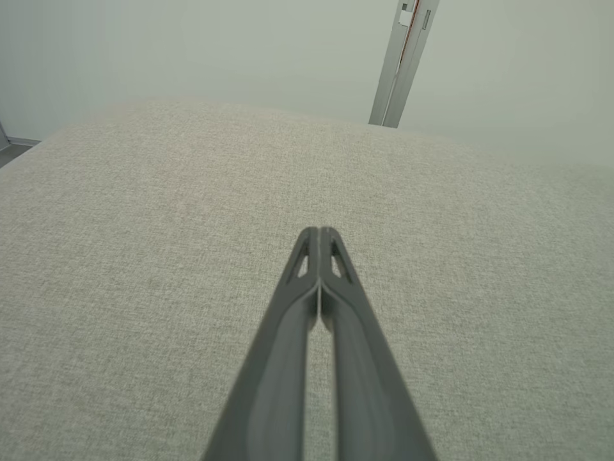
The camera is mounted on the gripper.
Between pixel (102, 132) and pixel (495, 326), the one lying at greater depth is pixel (102, 132).
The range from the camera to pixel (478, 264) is 237 mm.
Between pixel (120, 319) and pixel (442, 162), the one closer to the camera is pixel (120, 319).
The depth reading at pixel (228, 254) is 218 mm.
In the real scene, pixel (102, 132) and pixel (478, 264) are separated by 396 mm, point to point.
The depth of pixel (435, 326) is 197 mm.
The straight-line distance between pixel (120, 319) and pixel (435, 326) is 190 mm.
